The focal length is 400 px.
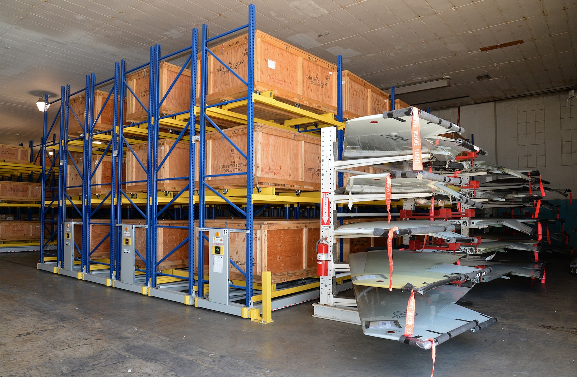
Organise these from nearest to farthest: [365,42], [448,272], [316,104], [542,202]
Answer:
[448,272] → [316,104] → [365,42] → [542,202]

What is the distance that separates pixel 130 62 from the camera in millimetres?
11930

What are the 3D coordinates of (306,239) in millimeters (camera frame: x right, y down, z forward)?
(353, 1015, 7949)

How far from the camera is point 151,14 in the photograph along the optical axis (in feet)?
29.4

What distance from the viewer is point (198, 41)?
35.1 feet

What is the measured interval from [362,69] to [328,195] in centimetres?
738

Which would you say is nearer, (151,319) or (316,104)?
(151,319)

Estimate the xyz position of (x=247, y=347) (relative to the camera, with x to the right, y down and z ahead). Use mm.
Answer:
(-537, 2091, 5266)

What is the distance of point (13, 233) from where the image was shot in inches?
683

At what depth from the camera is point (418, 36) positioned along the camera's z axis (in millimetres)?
10219

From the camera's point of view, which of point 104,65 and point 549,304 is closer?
point 549,304

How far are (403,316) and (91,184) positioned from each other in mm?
9022

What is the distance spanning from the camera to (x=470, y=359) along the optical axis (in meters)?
4.86

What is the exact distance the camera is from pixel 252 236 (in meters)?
6.82

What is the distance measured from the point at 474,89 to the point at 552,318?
33.2ft

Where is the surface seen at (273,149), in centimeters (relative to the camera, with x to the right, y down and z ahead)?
(-26, -70, 716)

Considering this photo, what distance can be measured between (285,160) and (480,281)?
3.79m

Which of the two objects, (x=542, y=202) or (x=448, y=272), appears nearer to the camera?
(x=448, y=272)

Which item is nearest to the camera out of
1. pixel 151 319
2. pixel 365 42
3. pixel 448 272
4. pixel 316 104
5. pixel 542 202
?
pixel 448 272

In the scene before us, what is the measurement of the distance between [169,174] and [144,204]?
2025mm

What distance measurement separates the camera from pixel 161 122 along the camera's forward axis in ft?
28.6

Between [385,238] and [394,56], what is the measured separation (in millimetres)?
5200

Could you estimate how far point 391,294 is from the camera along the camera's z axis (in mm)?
5844
